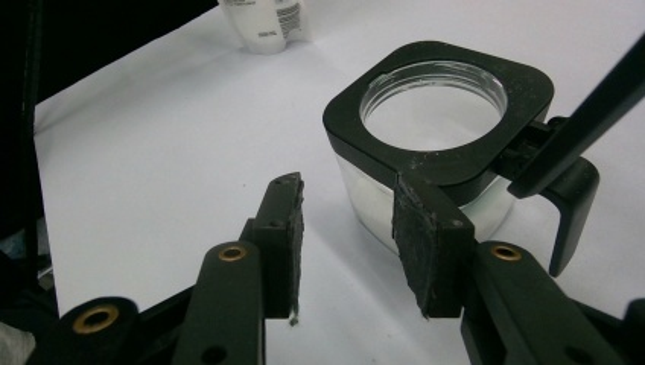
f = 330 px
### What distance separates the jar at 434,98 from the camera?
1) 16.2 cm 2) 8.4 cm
1

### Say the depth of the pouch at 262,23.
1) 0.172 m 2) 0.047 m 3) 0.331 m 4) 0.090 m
3

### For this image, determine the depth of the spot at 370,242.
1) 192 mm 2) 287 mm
1

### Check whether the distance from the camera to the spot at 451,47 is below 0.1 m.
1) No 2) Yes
1

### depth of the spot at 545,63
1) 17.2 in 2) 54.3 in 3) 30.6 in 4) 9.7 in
4

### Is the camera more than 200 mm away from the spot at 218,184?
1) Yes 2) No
1

